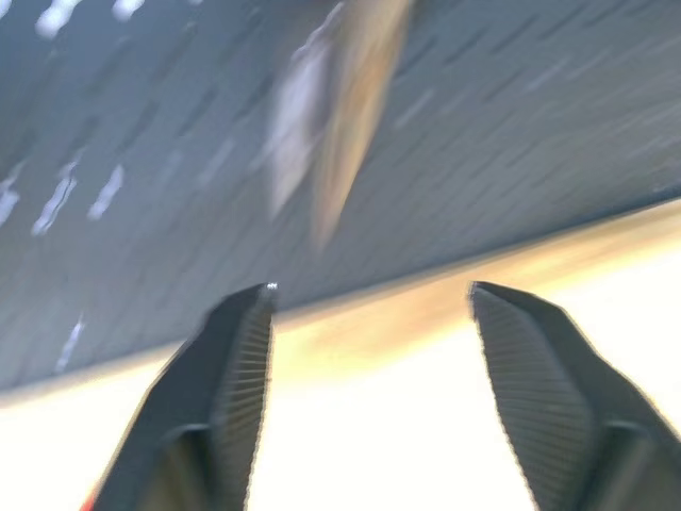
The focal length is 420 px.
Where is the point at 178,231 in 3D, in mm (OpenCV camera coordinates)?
(-83, -14, 215)

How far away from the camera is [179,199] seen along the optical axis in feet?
0.657

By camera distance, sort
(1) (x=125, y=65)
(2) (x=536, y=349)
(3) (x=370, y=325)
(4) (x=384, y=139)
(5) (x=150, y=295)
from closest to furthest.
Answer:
(2) (x=536, y=349) < (1) (x=125, y=65) < (4) (x=384, y=139) < (5) (x=150, y=295) < (3) (x=370, y=325)

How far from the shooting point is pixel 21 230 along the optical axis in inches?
7.52

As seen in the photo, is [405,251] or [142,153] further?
[405,251]

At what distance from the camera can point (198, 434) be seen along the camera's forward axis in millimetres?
62

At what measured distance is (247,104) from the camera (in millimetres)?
172

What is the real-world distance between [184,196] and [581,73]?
0.201 meters

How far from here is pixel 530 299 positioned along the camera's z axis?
0.087 meters

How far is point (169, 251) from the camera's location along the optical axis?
22.4 centimetres

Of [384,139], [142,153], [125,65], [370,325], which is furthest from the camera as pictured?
[370,325]

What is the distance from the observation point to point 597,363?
0.069m

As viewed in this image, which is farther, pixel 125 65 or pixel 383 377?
pixel 383 377

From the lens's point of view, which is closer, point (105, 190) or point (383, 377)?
point (105, 190)

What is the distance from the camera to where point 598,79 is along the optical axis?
209 millimetres

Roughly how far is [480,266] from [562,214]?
66 millimetres

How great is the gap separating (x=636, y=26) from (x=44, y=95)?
251mm

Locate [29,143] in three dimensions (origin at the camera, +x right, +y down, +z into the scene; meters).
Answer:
(-0.121, -0.045, 0.162)

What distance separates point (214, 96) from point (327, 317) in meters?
0.174

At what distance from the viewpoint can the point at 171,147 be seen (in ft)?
0.584

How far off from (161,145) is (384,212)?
12.3cm

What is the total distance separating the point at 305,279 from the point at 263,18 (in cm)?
15.9

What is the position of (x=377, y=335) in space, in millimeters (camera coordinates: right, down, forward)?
(24, 52, 283)
